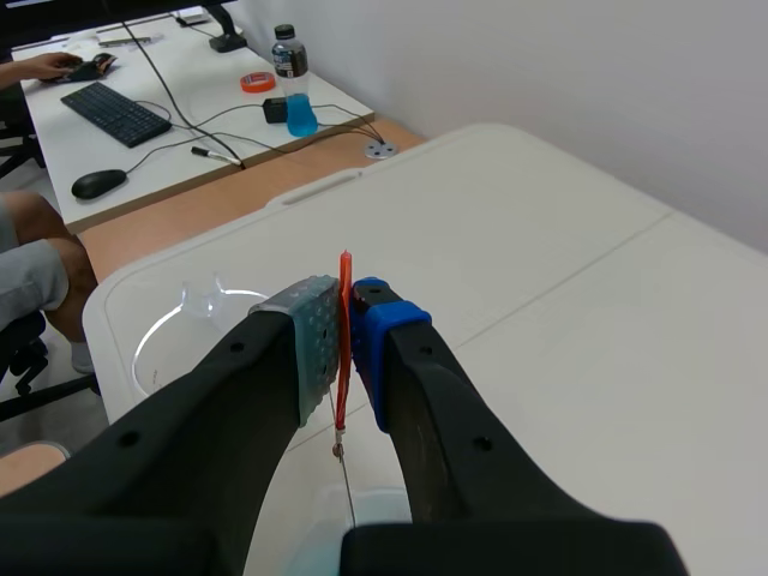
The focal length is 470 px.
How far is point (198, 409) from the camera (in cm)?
7.1
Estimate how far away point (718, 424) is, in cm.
32.9
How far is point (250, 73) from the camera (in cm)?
129.1
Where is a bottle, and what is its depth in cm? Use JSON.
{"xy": [289, 53], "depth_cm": 91.7}
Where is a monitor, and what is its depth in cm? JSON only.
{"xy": [28, 21], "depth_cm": 106.1}
